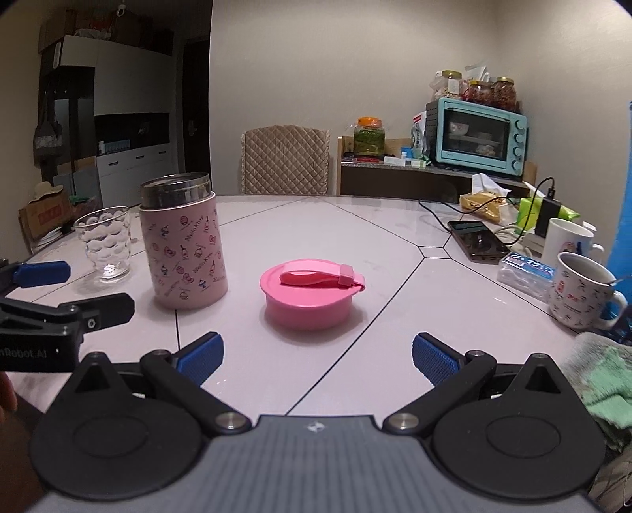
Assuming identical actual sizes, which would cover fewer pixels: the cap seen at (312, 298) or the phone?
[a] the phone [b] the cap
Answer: a
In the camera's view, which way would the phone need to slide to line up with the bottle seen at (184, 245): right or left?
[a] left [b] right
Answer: a
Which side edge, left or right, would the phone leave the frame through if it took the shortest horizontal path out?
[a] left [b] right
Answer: b
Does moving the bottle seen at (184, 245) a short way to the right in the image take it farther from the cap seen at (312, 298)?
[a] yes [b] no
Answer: b
